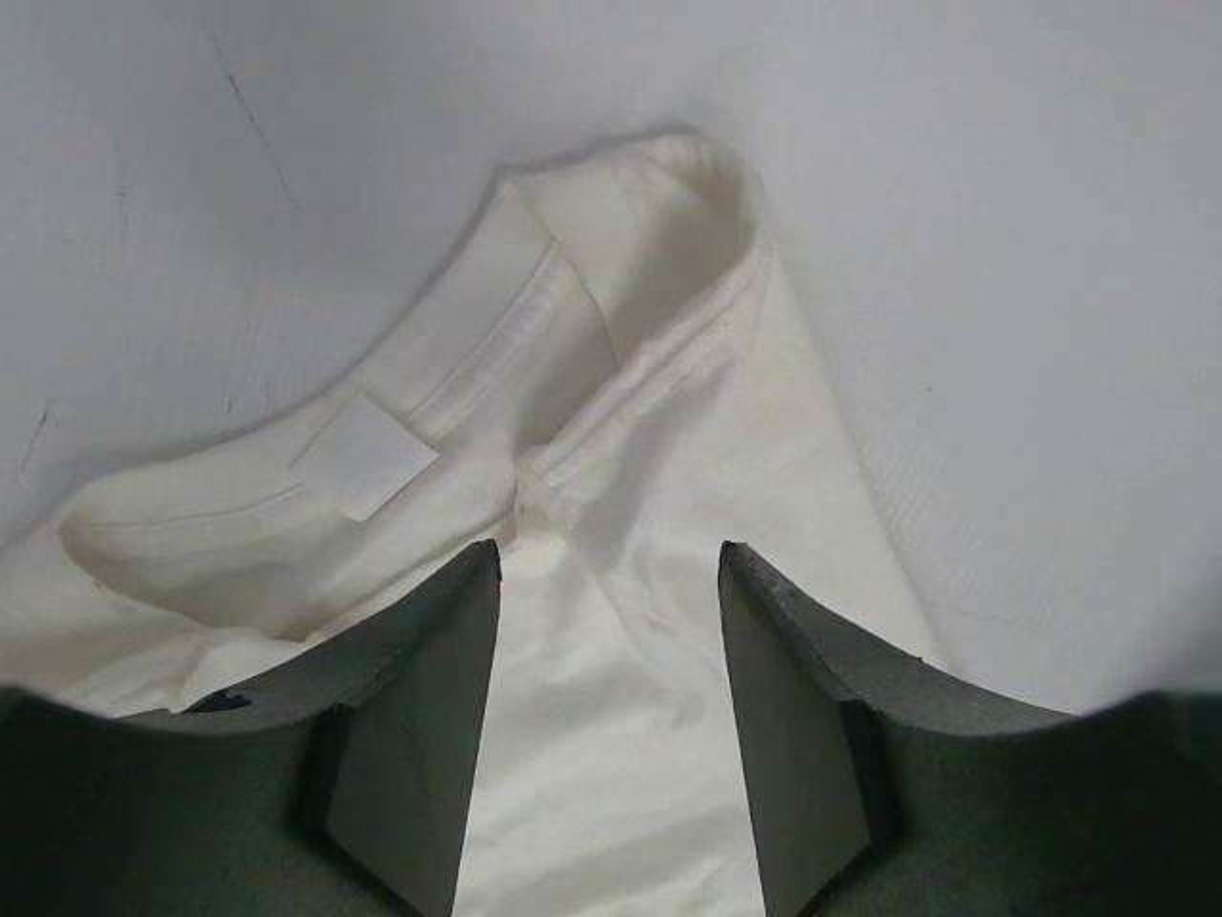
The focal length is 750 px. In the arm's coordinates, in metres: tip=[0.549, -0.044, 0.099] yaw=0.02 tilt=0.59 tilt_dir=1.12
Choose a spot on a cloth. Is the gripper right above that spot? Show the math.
Cloth: pixel (608, 377)
Where the gripper would land: (532, 438)
Gap right in the image ≈ 0.022 m
Gap up in the image ≈ 0.017 m
Image right, in the arm's axes = (cos(yaw), sin(yaw)) = (cos(0.02), sin(0.02)) = (1.000, 0.020)
Image up, in the arm's axes = (-sin(yaw), cos(yaw)) = (-0.020, 1.000)
Move = gap right × image right + gap up × image up = 0.022 × (1.000, 0.020) + 0.017 × (-0.020, 1.000) = (0.022, 0.017) m
New position = tip + move = (0.549, -0.044) + (0.022, 0.017) = (0.571, -0.027) m
Length of the move = √(0.022² + 0.017²) = 0.028 m
Lined up (within 0.02 m)? 0.028 ≥ 0.02, so no
